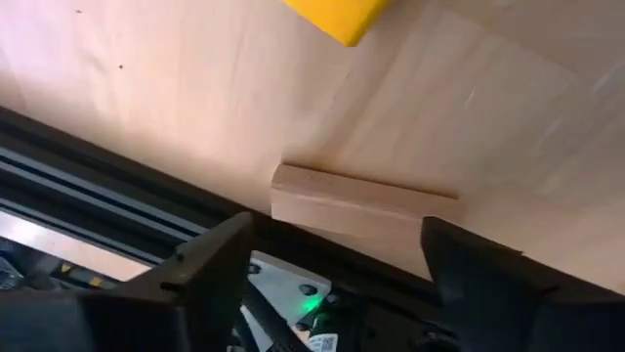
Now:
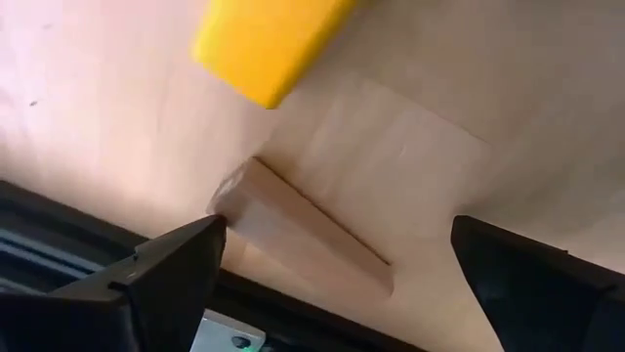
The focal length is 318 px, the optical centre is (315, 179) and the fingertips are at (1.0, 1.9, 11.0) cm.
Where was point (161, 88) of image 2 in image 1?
[236, 42]
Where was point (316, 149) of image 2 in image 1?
[383, 98]
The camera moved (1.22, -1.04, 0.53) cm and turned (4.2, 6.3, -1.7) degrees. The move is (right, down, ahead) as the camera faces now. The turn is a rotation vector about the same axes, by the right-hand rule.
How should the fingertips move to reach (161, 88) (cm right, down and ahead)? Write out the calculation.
Same point in image 1: (236, 42)
Lens distortion: small
Corrected for the turn = (236, 42) rotated by (-4.2, -6.3, 1.7) degrees = (204, 62)
Parallax in x = 204 - 161 = 43 px
Pixels from centre = 204 - 315 = -111 px
Depth = (focal length × move right - pixels from centre × move ahead) / parallax = (318 × 1.22 - (-111) × 0.53) / 43 = (387.96 - (-58.83)) / 43 = 446.79 / 43 = 10.4 cm
Right of the camera = (x - centre x) × depth / focal length = (161 - 315) × 10.4 / 318 = -5.0 cm
Down from the camera = (y - centre y) × depth / focal length = (88 - 179) × 10.4 / 318 = -3.0 cm
Offset = (right, down, depth) - fingertips = (-5.0, -3.0, 10.4) - (1.0, 1.9, 11.0) = (-6.0, -4.9, -0.6) cm
Would closing now pinch that exact spot? no
